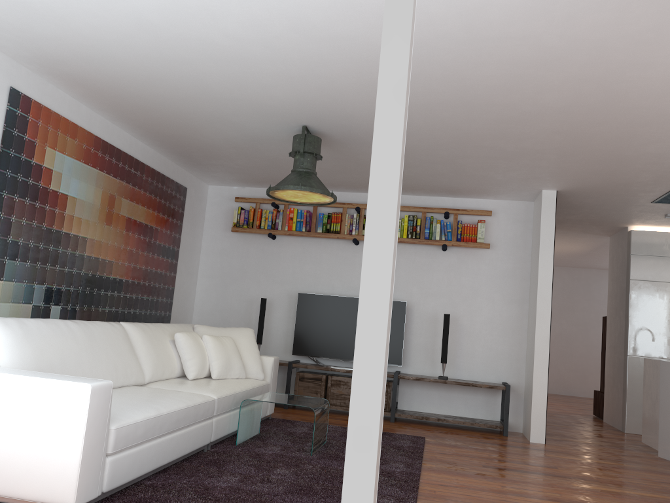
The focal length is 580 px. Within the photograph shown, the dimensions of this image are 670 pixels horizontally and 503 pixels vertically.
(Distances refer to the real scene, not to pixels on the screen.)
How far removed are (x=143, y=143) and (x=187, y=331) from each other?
1.88m

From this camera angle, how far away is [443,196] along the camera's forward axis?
21.7ft

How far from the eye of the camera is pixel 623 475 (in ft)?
14.8

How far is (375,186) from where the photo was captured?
1677mm

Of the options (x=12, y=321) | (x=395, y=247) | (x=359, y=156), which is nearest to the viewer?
(x=395, y=247)

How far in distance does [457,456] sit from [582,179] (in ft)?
9.16

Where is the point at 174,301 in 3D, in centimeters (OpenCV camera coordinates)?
(-179, 56, 647)

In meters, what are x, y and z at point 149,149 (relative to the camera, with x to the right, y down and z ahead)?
(-1.83, -1.01, 5.71)

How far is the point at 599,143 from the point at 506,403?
109 inches

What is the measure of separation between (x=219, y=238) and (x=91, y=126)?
8.26ft

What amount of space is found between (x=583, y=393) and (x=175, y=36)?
10.6 m

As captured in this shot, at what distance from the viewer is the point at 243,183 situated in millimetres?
6908

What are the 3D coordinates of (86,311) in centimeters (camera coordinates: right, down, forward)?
(-208, 50, 486)

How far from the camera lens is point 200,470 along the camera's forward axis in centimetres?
346

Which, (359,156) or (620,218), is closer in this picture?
(359,156)

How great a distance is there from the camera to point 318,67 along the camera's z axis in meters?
3.56

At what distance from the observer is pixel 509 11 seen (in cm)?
277

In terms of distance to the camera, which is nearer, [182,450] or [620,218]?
[182,450]

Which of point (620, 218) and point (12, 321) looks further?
point (620, 218)

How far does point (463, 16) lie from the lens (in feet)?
9.33

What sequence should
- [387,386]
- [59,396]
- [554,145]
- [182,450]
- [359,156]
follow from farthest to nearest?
[387,386] > [359,156] > [554,145] > [182,450] > [59,396]

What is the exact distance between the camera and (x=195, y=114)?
463 centimetres

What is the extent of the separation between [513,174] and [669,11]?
2858 millimetres
